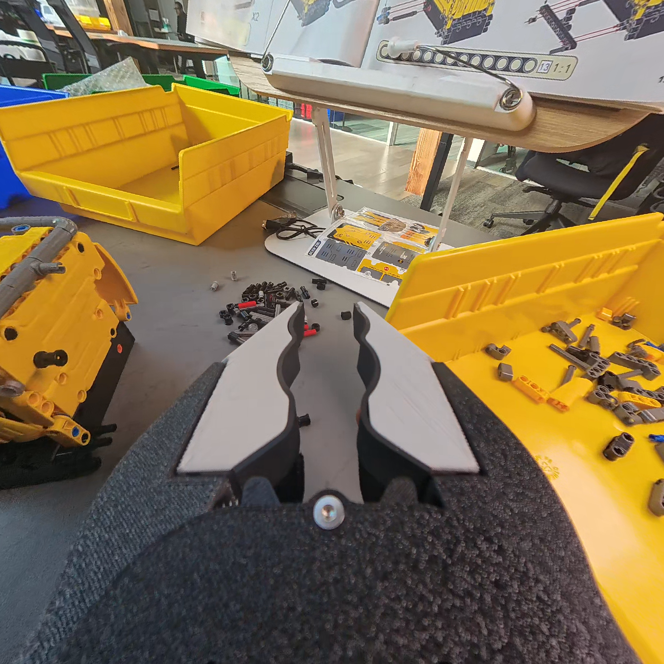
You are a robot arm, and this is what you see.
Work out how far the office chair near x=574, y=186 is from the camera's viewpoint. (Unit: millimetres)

About 1560 millimetres from the camera.

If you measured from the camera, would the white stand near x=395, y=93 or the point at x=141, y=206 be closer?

Going with the white stand near x=395, y=93.

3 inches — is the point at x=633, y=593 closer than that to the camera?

No.

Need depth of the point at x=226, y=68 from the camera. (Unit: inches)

It's about 179.8 inches away.

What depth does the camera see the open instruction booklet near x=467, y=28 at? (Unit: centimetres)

Around 17.6 centimetres.

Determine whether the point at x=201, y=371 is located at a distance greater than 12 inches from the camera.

No.

